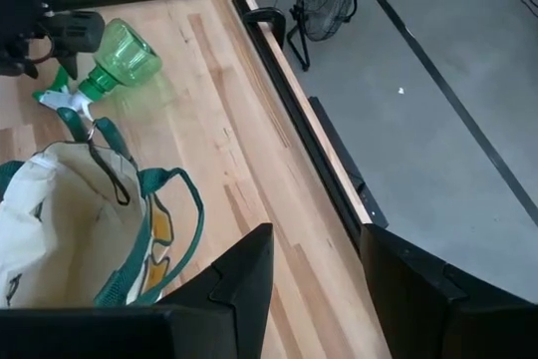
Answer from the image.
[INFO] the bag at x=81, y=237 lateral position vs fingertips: left: 266 millimeters
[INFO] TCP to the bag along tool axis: 241 millimeters
